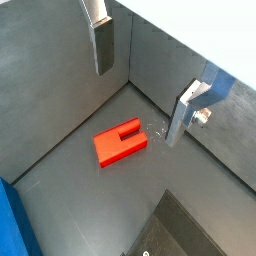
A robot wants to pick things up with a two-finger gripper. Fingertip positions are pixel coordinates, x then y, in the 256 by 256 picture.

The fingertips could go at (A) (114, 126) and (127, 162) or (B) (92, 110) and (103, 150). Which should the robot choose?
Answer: A

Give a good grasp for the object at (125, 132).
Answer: [[106, 126], [121, 170]]

